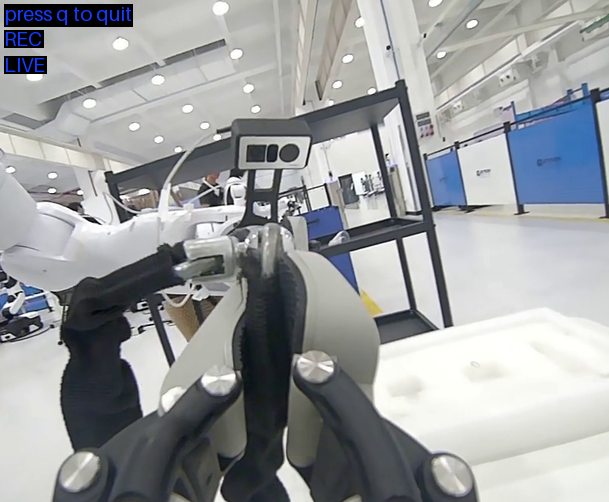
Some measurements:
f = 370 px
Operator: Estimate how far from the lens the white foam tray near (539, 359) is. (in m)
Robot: 0.43 m from the camera.
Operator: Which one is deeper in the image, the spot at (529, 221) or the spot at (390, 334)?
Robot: The spot at (529, 221) is more distant.
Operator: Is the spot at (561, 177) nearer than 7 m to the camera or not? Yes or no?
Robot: yes
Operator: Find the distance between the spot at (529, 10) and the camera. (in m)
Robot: I'd say 5.80 m.
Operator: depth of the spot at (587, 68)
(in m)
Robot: Roughly 4.99 m.
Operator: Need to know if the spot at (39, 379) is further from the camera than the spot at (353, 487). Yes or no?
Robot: yes
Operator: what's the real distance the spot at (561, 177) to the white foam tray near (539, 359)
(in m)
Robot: roughly 4.29 m
